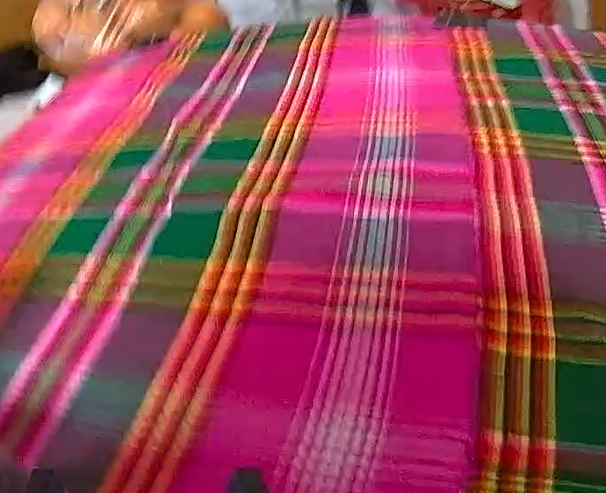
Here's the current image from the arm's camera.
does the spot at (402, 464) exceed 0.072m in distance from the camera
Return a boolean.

True

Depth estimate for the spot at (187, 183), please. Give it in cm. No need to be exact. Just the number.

31

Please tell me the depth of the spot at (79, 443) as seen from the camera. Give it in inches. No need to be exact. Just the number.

7

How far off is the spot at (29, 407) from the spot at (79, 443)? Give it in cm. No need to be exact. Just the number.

4

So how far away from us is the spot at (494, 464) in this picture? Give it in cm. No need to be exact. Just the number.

16

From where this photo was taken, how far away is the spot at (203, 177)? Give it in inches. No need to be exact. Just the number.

12

